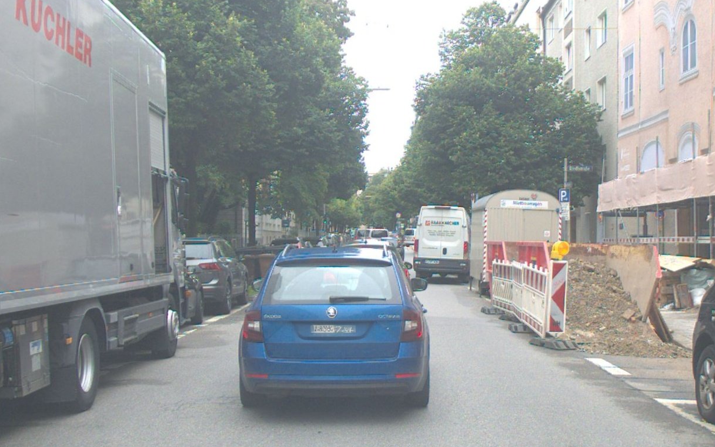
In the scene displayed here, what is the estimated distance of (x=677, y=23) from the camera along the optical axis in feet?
87.6

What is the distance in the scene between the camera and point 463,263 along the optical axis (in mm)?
33589

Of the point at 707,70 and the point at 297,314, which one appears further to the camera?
the point at 707,70

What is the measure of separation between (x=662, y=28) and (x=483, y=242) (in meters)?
8.26

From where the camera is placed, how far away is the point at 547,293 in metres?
14.4

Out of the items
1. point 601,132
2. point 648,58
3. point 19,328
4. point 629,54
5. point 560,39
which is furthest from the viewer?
point 560,39

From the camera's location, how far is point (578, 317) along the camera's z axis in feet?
51.2

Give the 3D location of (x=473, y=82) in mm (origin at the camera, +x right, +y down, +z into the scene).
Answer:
(4850, -5653, 39747)

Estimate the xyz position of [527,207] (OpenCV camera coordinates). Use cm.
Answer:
(472, -43, 2622)

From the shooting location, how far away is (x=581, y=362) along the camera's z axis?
12.4 metres

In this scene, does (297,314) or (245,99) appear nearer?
(297,314)

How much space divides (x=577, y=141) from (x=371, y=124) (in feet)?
28.1

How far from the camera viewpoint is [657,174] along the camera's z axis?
2606cm

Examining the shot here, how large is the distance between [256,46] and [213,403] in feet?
58.5

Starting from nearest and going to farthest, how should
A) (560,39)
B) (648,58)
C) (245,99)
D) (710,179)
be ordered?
(710,179) → (245,99) → (648,58) → (560,39)

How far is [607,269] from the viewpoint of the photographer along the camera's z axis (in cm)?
1771

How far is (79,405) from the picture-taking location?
27.9 feet

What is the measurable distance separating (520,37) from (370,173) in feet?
120

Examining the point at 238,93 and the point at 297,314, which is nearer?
the point at 297,314

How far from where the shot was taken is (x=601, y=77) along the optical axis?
4174cm

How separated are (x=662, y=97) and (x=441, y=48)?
54.1 ft

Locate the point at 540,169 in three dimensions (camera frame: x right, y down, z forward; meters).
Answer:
(7.54, -2.12, 39.11)

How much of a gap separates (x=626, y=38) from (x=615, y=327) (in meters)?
19.4
